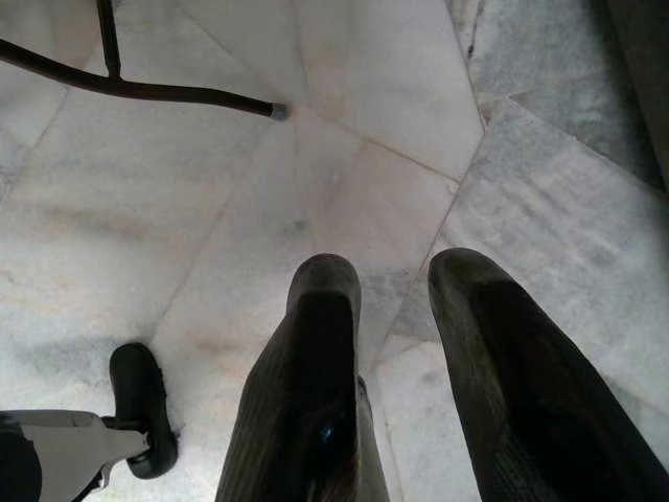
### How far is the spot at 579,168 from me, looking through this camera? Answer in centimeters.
~65.3 cm

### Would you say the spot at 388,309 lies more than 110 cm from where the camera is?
no

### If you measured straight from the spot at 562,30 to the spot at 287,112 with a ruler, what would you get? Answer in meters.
~0.457 m

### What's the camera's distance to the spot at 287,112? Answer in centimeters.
~65.9 cm

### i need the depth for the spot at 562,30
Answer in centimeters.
~66.3 cm

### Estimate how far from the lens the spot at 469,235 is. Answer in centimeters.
~65.1 cm

